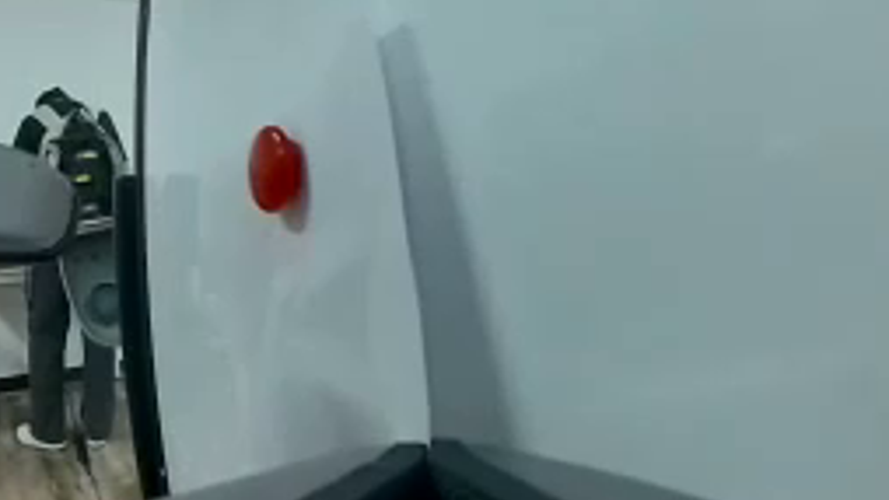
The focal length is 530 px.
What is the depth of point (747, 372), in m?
0.076
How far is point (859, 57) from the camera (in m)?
0.064
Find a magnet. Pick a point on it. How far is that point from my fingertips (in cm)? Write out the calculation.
Where the fingertips would meet: pixel (394, 425), depth: about 10.7 cm
Magnet: pixel (278, 173), depth: about 17.4 cm
Ahead = object depth - fingertip depth = 17.4 - 10.7 = 6.7 cm
Right of the fingertips: about -4.3 cm
Down from the fingertips: about -5.4 cm
Straight-line distance = sqrt(ahead^2 + right^2 + down^2) = sqrt(6.7^2 + (-4.3)^2 + (-5.4)^2) = 9.6 cm
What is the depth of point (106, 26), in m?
2.824
